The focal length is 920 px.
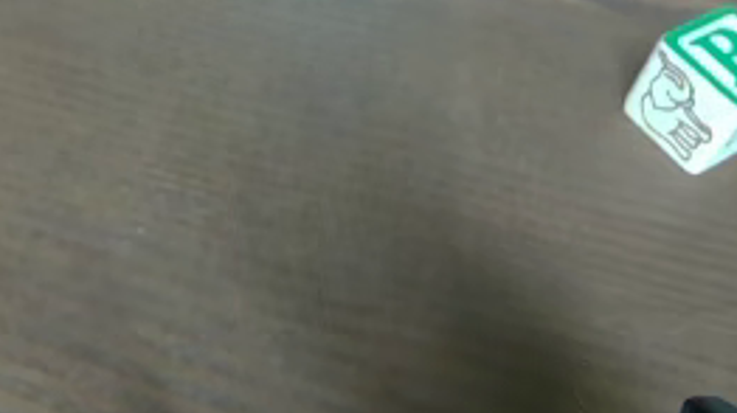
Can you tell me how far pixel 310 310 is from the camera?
9.11 inches

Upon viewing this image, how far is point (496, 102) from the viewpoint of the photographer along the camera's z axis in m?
0.277

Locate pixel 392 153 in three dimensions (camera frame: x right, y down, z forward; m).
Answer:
(0.006, -0.015, 0.261)

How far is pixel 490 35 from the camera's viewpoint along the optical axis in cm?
29.2

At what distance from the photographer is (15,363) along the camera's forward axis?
0.693ft

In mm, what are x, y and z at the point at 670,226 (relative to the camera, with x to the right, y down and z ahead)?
(80, 4, 261)

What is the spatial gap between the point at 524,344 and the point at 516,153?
2.31 inches

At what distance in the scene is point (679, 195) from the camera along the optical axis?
268 millimetres

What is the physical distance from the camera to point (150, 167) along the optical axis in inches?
9.71

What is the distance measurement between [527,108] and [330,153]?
0.062 m

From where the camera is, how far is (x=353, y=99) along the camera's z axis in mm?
269

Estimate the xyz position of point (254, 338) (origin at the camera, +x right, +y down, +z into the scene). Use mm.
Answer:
(-28, 32, 225)

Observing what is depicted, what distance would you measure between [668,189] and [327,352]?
0.109 meters

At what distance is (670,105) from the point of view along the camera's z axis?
0.872 ft

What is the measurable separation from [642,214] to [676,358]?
4.1cm

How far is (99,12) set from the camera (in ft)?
0.900

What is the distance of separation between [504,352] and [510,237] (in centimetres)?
3.3
